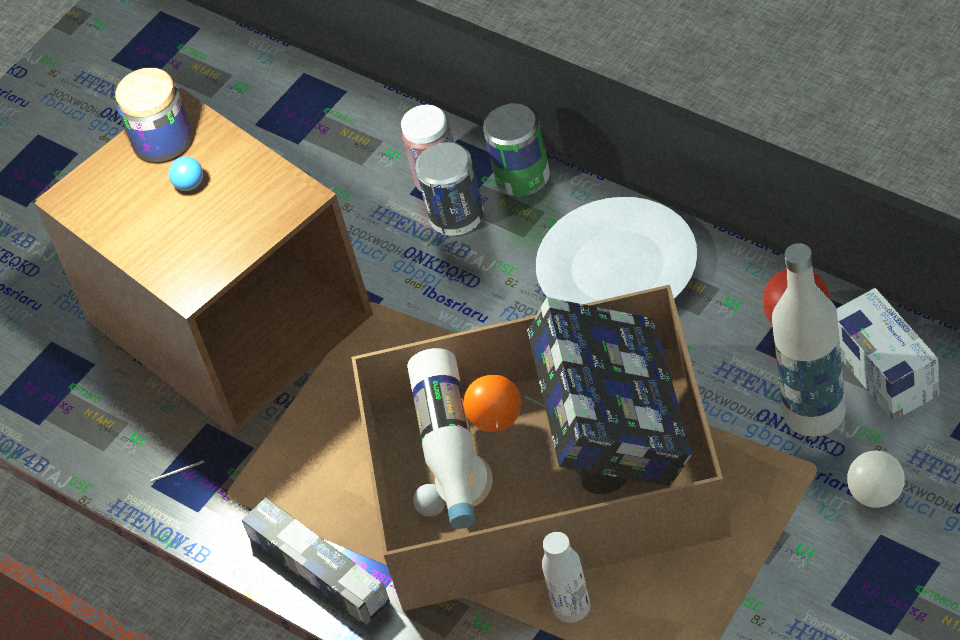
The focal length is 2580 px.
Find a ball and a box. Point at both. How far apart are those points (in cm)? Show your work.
Ball: at (875, 479), depth ≈ 299.8 cm
Box: at (316, 561), depth ≈ 307.8 cm
Offset in the image plane ≈ 66.3 cm
Depth offset = 307.8 − 299.8 = 8.0 cm
Total distance = √(offset in the image plane² + depth offset²) = √(66.3² + 8.0²) = 66.8 cm
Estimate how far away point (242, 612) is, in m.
4.06
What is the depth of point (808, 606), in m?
2.98
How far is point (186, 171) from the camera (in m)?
3.19
